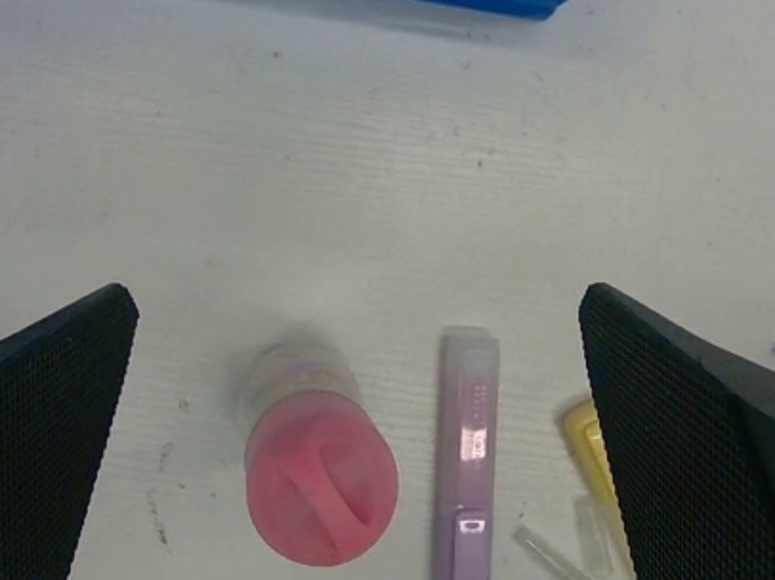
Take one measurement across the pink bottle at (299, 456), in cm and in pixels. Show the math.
True span ≈ 4.0 cm
Edge pixels: (244, 460), (391, 451)
Apparent span = sqrt((391 - 244)^2 + (460 - 451)^2) = 147 px
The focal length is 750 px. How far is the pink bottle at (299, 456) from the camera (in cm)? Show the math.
Depth = focal length * true span / apparent span = 750 * 4.0 / 147 = 20.4 cm
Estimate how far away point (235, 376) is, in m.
0.32
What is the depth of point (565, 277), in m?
0.34
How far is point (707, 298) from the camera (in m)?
0.35
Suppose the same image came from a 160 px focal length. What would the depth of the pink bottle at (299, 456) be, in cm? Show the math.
Depth = focal length * true span / apparent span = 160 * 4.0 / 147 = 4.4 cm
